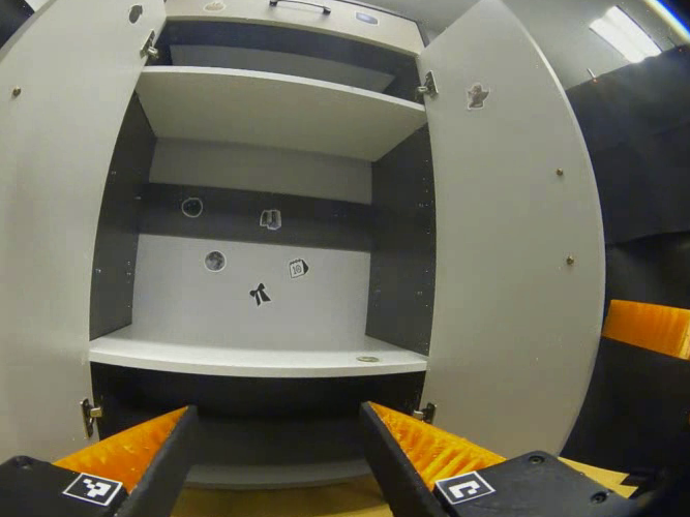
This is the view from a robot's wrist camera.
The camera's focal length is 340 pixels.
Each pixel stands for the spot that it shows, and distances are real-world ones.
How far do you reckon the spot at pixel (266, 67) is from the spot at pixel (32, 433)?
Around 73.8 cm.
Say which is nearer to the lens: the spot at pixel (362, 345) or the cabinet shelves at (281, 109). If something is missing from the image, reply missing.
The cabinet shelves at (281, 109).
